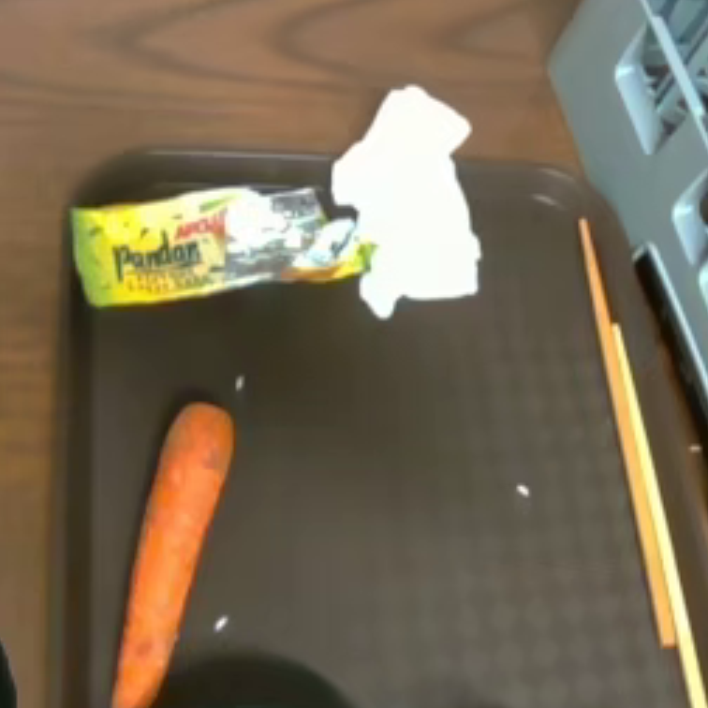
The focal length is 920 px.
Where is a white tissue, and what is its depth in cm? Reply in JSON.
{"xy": [397, 172], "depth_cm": 48.9}
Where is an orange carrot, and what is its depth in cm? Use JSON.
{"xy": [198, 445], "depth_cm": 39.0}
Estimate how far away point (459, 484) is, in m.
0.444
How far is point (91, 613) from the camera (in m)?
0.376
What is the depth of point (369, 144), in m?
0.488
